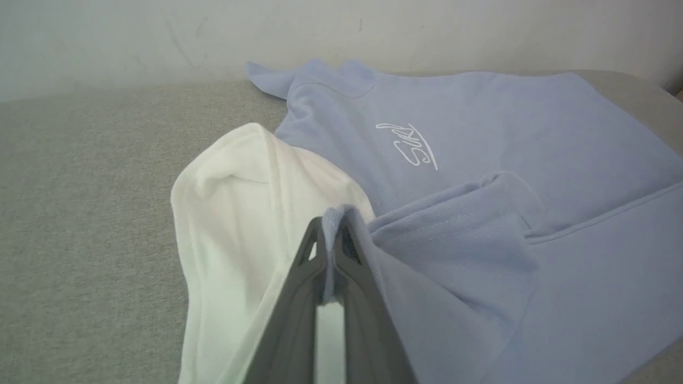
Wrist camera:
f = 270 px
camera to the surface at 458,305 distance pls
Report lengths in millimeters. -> 153mm
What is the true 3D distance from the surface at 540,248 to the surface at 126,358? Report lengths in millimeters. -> 261mm
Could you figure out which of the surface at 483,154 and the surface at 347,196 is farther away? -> the surface at 483,154
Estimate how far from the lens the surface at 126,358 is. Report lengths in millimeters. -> 132mm
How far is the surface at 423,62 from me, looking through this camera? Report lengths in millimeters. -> 492mm
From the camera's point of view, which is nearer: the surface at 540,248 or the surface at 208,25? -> the surface at 540,248
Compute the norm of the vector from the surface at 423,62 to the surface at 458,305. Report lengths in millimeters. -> 466mm
